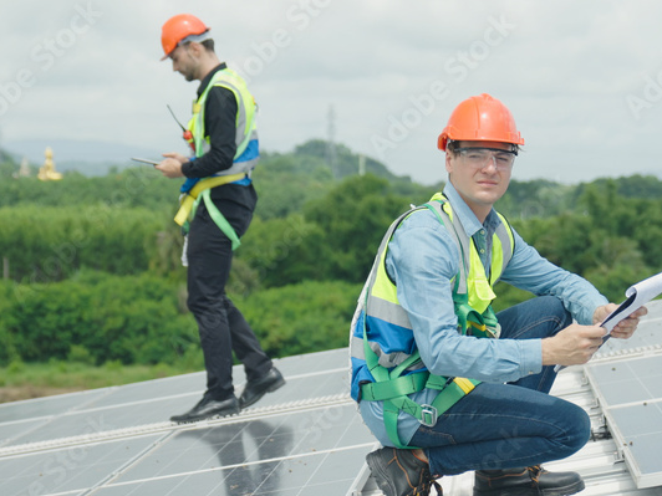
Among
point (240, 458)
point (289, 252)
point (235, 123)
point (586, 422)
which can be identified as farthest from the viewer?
point (289, 252)

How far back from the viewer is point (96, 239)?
2352 inches

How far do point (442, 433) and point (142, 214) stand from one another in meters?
70.9

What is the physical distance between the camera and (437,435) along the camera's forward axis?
132 inches

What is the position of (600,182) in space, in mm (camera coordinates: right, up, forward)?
(16371, 4006, 53533)

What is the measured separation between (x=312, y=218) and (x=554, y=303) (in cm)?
5084

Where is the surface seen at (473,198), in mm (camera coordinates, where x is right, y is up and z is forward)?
(539, 188, 3345)

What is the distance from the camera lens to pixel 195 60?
5617 millimetres

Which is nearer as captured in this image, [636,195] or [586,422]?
[586,422]

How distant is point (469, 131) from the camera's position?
10.7 feet

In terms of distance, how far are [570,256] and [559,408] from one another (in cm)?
4384

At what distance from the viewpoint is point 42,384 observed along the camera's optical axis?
118 feet

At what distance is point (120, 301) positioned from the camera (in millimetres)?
45634

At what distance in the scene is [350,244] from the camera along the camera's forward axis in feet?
172

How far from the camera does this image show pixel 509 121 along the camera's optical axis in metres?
3.28

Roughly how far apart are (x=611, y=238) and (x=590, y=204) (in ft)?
10.8

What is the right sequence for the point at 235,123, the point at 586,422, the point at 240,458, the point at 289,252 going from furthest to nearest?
the point at 289,252 > the point at 235,123 > the point at 240,458 > the point at 586,422

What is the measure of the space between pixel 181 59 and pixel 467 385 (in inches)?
127

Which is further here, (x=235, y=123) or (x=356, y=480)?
(x=235, y=123)

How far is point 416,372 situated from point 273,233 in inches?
2025

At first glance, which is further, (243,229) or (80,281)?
(80,281)

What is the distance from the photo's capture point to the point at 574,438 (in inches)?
129

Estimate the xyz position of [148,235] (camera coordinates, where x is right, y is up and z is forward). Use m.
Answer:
(-11.38, 0.79, 55.99)
